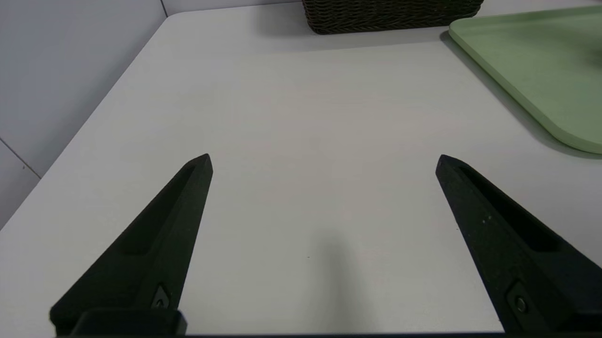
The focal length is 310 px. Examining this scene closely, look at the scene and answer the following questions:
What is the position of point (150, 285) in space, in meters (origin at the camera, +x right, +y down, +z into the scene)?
(-0.035, 0.027, 0.069)

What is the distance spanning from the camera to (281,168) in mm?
254

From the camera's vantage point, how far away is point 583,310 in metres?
0.06

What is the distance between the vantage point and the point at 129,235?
79mm

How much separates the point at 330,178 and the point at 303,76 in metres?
0.17

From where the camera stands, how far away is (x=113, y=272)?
6.8 cm

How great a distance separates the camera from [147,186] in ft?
0.82

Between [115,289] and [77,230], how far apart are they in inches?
8.12

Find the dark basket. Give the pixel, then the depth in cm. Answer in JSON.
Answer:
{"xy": [391, 15], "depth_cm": 41.6}

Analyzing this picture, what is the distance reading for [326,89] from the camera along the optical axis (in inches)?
13.22

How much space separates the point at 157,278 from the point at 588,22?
0.57m

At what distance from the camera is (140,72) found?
403mm

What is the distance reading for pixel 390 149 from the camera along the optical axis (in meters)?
0.26

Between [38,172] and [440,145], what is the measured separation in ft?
1.22

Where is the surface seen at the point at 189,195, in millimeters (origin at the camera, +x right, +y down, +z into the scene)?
(-35, 9, 97)

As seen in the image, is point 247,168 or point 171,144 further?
point 171,144

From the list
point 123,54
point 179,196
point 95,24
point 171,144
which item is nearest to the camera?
point 179,196

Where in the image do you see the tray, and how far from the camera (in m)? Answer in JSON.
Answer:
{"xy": [534, 60], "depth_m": 0.341}

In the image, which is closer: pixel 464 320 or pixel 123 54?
pixel 464 320
